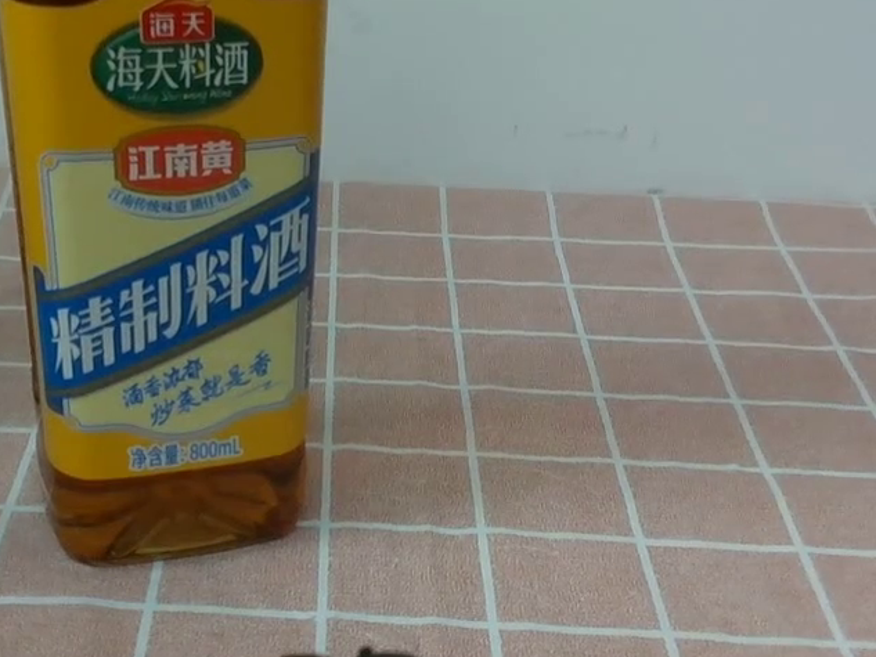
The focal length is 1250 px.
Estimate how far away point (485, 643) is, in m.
0.413
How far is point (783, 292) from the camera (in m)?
0.621
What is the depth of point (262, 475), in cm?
42.3
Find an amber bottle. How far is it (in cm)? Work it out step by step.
Location: (165, 288)
Endpoints: (18, 232), (316, 232)
Size in pixels = 316 − 18 = 298 px
Real size ≈ 8.5 cm
Distance from the camera = focal length × real size ÷ size in pixels = 1250 × 8.5 ÷ 298 = 35.7 cm
